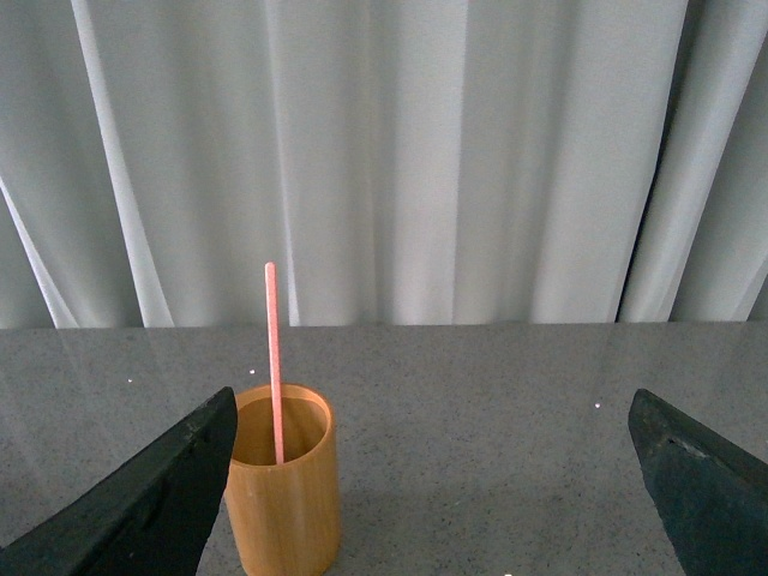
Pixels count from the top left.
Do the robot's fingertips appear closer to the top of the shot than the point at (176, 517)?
yes
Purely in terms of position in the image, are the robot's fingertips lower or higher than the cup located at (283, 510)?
higher
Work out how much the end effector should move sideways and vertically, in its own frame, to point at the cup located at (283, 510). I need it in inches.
left: 2.8 and down: 7.9
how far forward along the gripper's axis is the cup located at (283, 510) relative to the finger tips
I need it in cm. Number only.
11.6
